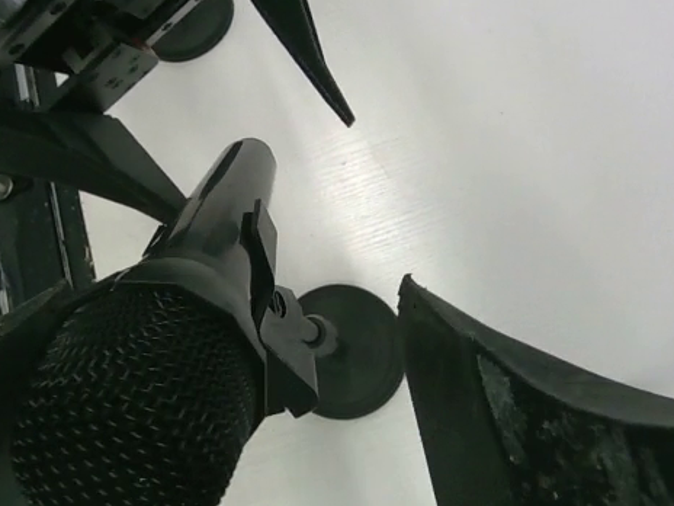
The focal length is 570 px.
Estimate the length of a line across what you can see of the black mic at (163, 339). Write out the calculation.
Real size ≈ 4.3 cm
Opposite edges: (104, 282), (254, 427)
Size in the image = √((254 - 104)² + (427 - 282)²) = 209 px
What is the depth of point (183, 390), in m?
0.100
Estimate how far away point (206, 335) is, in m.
0.112
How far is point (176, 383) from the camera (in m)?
0.100
